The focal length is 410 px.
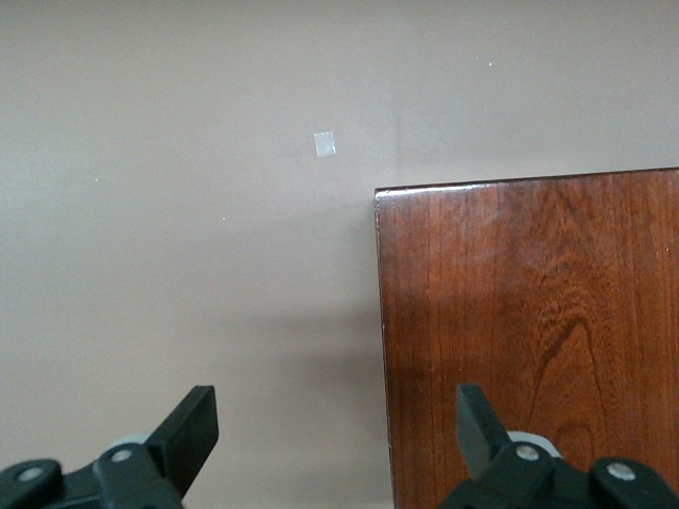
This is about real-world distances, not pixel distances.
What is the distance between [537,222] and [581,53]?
1.036ft

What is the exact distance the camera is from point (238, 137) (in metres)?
0.53

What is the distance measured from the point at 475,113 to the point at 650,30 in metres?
0.23

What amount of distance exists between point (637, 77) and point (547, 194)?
31.6cm

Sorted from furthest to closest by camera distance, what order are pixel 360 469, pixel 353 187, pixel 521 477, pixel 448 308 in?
pixel 360 469, pixel 353 187, pixel 448 308, pixel 521 477

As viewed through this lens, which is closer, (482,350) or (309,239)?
(482,350)

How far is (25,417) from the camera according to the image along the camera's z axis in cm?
59.3

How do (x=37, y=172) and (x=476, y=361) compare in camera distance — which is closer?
(x=476, y=361)

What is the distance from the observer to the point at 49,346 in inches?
22.85

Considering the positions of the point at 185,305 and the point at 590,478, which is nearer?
the point at 590,478

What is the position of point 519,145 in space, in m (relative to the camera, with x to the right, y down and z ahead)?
(0.222, -0.143, 0.515)

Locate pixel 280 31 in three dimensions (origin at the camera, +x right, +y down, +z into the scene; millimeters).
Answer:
(-79, -289, 517)

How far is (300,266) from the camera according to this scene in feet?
1.79

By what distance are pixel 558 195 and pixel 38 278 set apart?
65.0cm

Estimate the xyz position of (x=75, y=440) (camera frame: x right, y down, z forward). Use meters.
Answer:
(-0.388, 0.264, 0.592)

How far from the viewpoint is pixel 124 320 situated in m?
0.57

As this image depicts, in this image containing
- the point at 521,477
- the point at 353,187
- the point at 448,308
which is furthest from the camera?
the point at 353,187

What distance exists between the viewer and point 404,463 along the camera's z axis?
0.35 m

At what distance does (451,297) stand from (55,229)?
0.54 metres

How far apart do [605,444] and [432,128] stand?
38.2 cm

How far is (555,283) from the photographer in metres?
0.33

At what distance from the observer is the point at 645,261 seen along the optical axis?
32.3 cm

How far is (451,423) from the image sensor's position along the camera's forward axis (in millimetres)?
344
